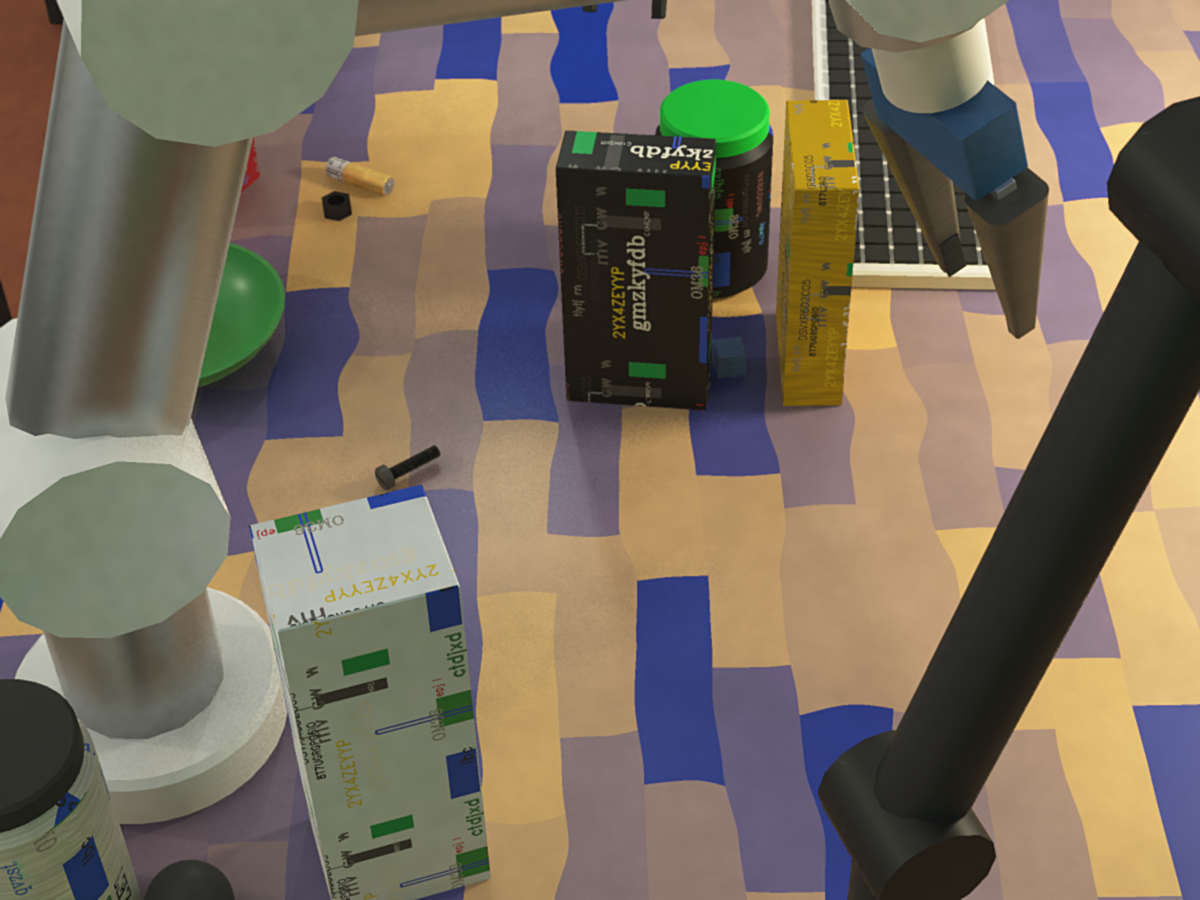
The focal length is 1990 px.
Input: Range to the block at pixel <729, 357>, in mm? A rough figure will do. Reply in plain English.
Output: 1231 mm.
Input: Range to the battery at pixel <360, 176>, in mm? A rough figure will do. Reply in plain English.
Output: 1388 mm.
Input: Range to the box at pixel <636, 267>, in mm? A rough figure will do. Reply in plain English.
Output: 1151 mm.
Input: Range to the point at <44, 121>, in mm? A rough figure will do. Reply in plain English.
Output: 2956 mm.
